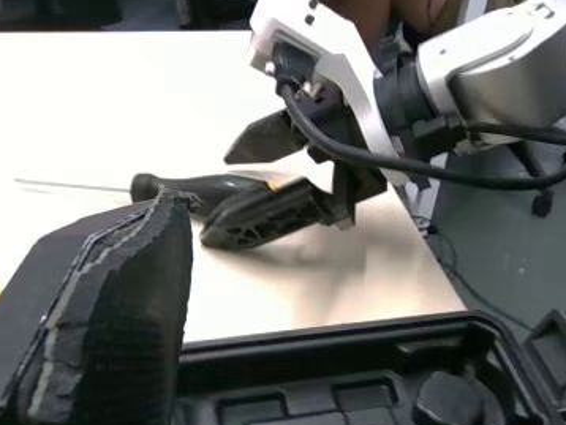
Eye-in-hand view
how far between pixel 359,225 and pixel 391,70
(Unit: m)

0.11 meters

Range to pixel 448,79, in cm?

31 centimeters

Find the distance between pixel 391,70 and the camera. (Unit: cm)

33 centimeters

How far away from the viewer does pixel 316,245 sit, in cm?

38 centimeters

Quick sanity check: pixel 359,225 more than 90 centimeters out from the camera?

no

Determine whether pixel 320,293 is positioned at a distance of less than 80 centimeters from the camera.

yes

